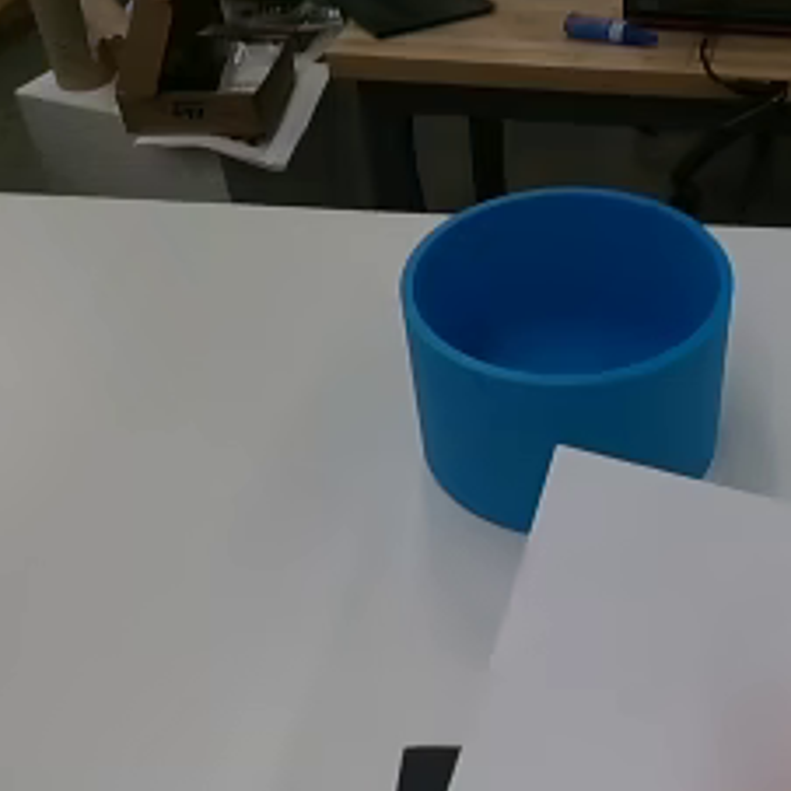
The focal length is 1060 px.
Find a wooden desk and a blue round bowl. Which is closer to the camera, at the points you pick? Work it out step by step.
Wooden desk: at (722, 50), depth ≈ 124.4 cm
Blue round bowl: at (568, 341), depth ≈ 63.8 cm
Depths: 63.8 < 124.4
Closer: blue round bowl
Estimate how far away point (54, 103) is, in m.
1.620
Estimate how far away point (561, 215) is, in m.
0.595
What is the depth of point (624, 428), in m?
0.495
